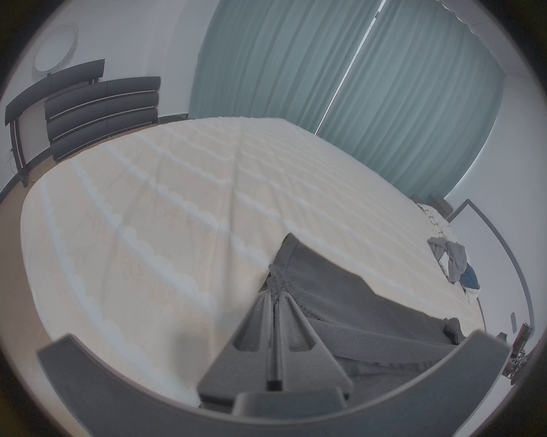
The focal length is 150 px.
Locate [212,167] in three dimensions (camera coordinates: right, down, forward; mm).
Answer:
(-113, -97, 259)

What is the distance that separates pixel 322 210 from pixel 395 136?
4.865 feet

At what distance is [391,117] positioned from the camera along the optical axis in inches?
37.04

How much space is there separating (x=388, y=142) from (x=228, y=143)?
150.0 centimetres

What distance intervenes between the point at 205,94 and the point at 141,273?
2194 mm

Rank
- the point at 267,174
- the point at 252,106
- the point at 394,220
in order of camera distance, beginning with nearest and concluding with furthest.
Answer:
the point at 267,174, the point at 394,220, the point at 252,106

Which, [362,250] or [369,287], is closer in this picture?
[369,287]

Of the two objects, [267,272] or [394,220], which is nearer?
[267,272]

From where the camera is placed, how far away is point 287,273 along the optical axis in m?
0.15

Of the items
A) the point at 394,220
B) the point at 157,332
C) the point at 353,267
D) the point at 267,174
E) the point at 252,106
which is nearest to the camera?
the point at 157,332

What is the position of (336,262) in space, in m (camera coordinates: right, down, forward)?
(0.095, 0.065, 0.205)

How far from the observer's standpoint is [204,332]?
9.5 centimetres

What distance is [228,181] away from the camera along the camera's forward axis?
236 millimetres

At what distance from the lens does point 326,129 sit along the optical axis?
1.22 metres

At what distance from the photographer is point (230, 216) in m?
0.19

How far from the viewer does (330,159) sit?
2.089ft

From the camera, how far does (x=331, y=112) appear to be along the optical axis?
3.687 ft

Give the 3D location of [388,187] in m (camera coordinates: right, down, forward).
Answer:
(0.786, -0.207, 0.833)

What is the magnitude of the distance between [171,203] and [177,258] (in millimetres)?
81

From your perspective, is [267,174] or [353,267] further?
[267,174]

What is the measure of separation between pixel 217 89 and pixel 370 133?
1.74 meters

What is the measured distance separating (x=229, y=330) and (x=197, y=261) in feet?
0.24

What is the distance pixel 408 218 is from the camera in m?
0.55
